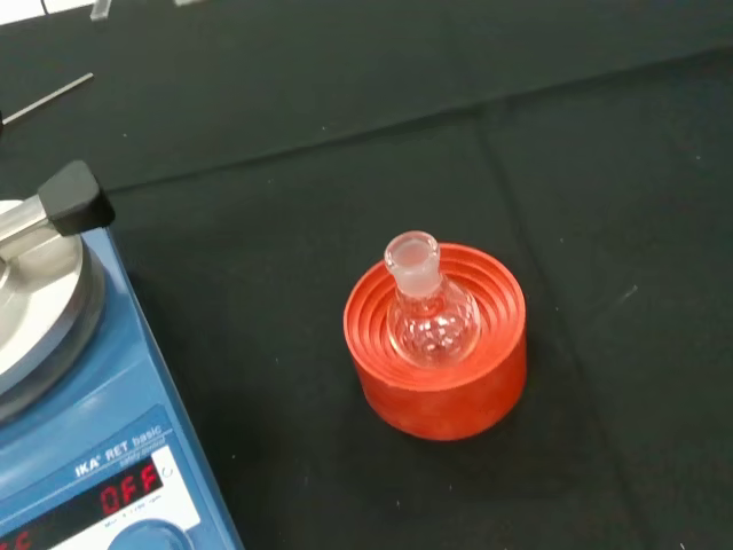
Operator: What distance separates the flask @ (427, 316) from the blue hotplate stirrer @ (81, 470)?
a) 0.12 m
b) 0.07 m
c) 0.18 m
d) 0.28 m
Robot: c)
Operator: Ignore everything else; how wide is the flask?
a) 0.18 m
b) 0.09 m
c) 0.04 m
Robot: c)
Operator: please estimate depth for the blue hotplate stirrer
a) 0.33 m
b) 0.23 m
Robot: a)
